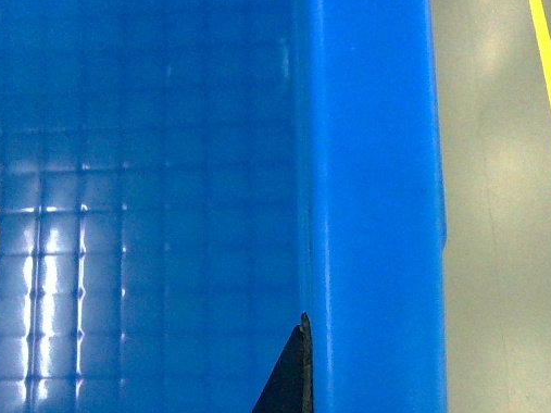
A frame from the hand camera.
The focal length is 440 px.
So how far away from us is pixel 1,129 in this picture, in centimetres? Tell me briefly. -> Depth: 24.0 centimeters.
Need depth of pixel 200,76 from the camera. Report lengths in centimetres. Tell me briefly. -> About 23.4 centimeters.
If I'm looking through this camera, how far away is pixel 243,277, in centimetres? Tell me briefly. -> Roughly 21.5 centimeters.
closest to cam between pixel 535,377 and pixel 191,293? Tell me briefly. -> I'd say pixel 191,293.
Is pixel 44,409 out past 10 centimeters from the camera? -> yes
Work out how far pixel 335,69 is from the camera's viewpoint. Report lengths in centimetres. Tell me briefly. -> Roughly 6.6 centimeters from the viewpoint.
